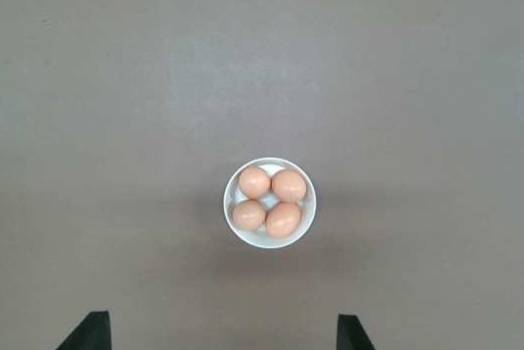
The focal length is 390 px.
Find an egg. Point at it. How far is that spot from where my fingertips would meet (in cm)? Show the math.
Where the fingertips would meet: pixel (227, 322), depth ≈ 16.4 cm
Egg: pixel (284, 217), depth ≈ 50.2 cm
Ahead = object depth - fingertip depth = 50.2 - 16.4 = 33.8 cm
Right of the fingertips ≈ 5.2 cm
Down from the fingertips ≈ -1.3 cm
Total distance = √(ahead² + right² + down²) = √(33.8² + 5.2² + (-1.3)²) = 34.2 cm
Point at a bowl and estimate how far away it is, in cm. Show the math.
Pixel: (257, 237)
Edges: (223, 202), (316, 202)
Size in the image = 316 - 223 = 93 px
Physical size ≈ 12.2 cm
Distance from the camera = focal length · physical size / size in the image = 390 · 12.2 / 93 = 51.2 cm
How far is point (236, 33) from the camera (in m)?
0.516
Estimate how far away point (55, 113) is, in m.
0.532
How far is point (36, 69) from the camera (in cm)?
52.4
